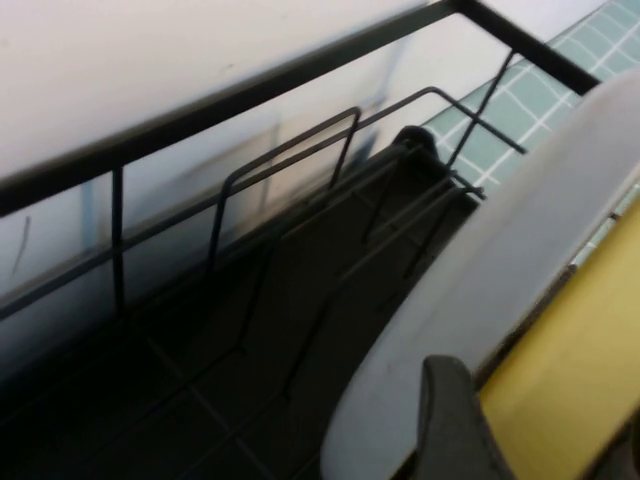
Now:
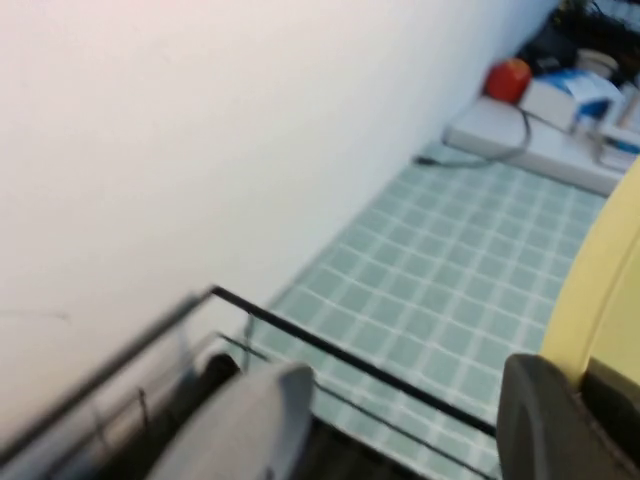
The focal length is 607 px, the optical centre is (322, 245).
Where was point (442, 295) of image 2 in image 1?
out of view
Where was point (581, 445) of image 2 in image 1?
on the gripper
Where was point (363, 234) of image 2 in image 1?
hidden
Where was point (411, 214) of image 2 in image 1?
[611, 55]
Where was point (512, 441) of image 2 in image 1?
on the gripper
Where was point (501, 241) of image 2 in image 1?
out of view
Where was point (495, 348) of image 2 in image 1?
out of view
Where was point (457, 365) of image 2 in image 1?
out of view
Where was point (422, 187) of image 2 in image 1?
[623, 31]
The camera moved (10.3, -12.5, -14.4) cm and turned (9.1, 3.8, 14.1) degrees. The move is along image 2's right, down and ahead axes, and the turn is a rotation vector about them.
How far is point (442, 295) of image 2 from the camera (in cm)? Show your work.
Same point in image 1: out of view, so can't triangulate
Depth ≈ 74.3 cm
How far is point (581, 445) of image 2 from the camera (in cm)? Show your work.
Same point in image 1: it moves with the camera, so can't triangulate
Depth ≈ 8.2 cm
